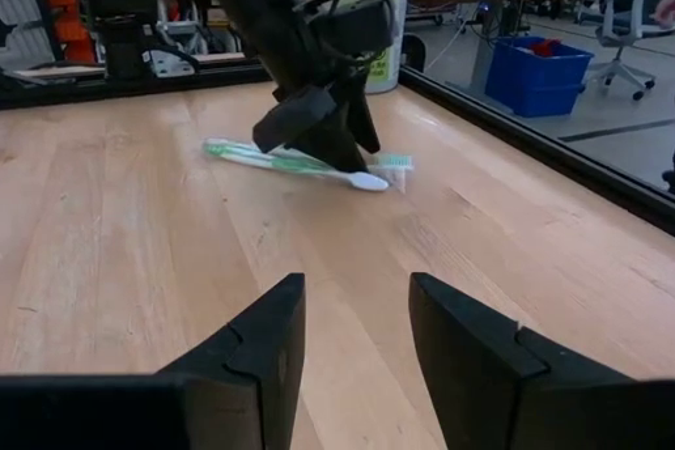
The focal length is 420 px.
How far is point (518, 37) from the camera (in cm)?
270.5
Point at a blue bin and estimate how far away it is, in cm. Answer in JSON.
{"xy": [533, 83], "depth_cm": 248.3}
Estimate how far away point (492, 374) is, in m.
0.065
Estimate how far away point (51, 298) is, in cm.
25.4
